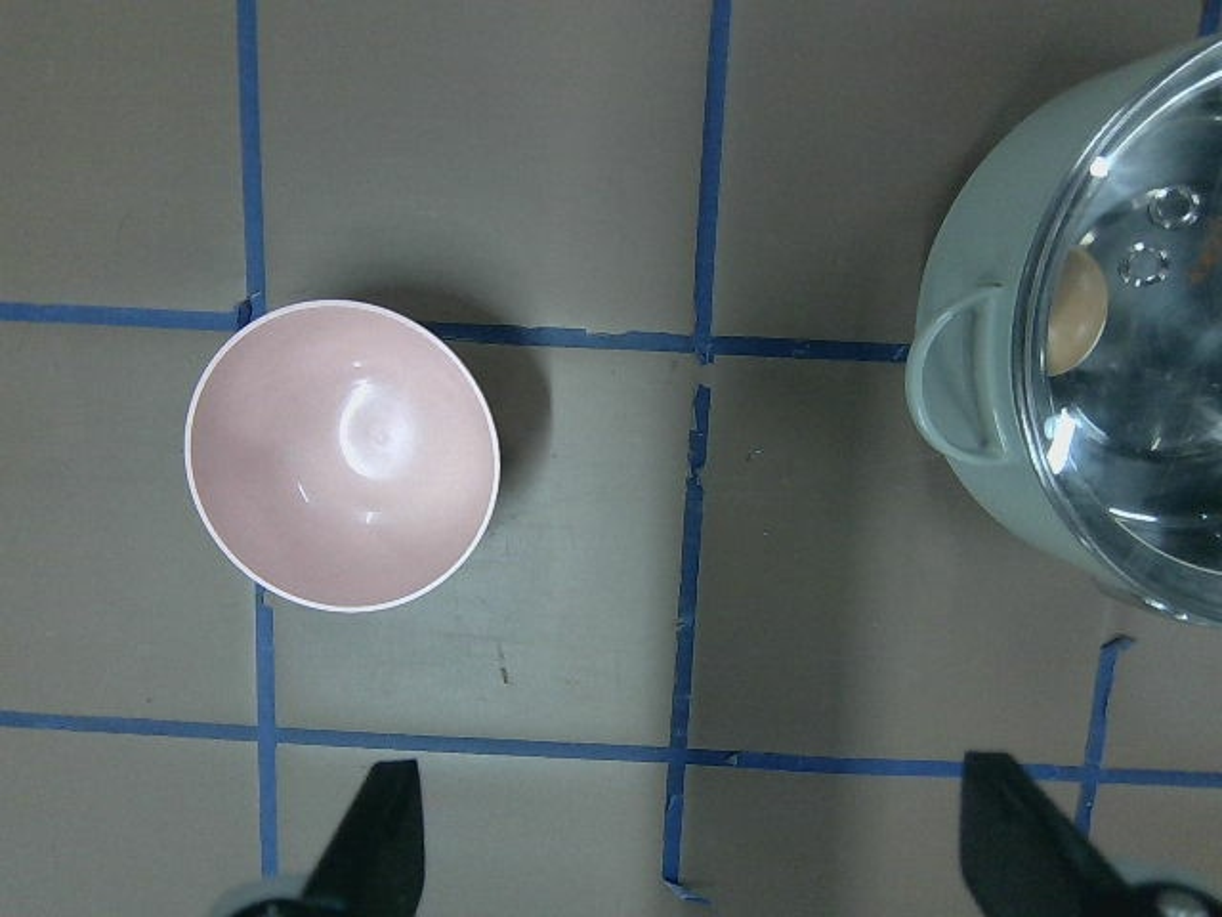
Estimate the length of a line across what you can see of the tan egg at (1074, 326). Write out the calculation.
True span ~ 5.0 cm
Edges: (1064, 370), (1092, 259)
Span in the image = sqrt((1092 - 1064)**2 + (370 - 259)**2) = 114 px
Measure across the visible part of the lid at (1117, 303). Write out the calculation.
True span ~ 17.6 cm
Edges: (1117, 113), (1117, 575)
Span in the image = 575 - 113 = 462 px
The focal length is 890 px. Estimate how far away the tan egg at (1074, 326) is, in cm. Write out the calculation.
Distance = focal length * true span / span in the image = 890 * 5.0 / 114 = 39.0 cm
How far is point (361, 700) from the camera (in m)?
0.511
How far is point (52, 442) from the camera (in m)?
0.485
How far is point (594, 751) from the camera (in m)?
0.514
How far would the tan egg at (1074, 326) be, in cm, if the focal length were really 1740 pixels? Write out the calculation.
Distance = focal length * true span / span in the image = 1740 * 5.0 / 114 = 76.3 cm
